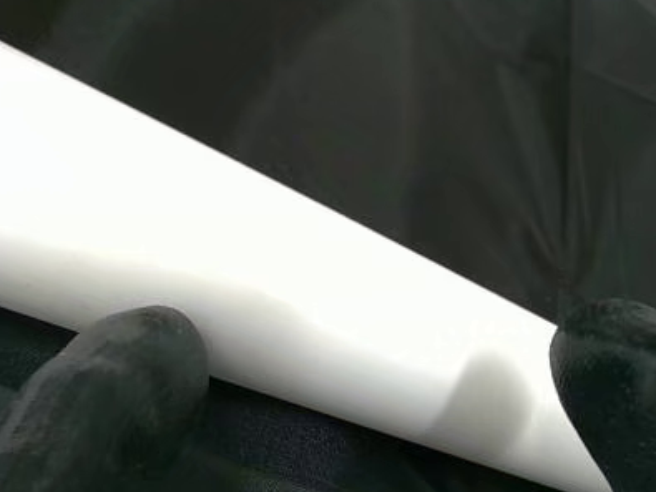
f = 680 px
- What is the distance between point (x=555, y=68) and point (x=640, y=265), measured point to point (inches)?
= 4.0
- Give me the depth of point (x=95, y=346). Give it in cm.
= 7.9
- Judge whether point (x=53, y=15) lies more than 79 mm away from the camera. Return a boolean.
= True
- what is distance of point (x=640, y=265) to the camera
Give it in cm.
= 22.2
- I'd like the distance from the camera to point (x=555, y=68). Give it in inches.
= 11.3
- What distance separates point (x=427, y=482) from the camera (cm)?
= 13.6
